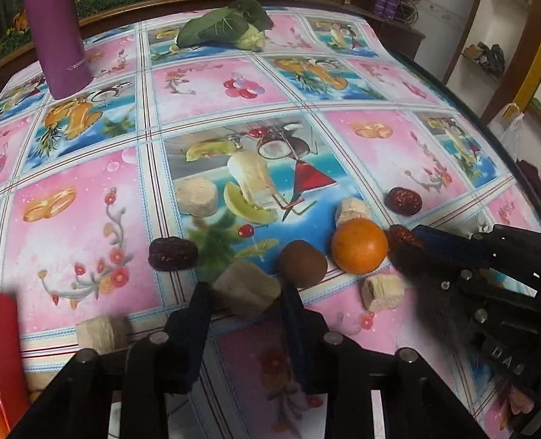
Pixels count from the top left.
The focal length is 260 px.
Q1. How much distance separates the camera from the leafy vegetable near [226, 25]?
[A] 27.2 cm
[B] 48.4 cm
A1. A

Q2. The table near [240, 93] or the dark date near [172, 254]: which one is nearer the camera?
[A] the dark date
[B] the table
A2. A

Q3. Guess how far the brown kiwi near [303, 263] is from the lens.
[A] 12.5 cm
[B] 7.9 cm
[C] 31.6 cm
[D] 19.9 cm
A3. A

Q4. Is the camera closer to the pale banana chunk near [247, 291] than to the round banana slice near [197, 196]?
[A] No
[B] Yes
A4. B

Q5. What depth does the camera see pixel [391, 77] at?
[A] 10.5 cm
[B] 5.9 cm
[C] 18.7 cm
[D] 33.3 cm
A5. D

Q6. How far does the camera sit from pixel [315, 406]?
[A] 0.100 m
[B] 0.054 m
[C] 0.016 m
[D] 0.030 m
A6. A

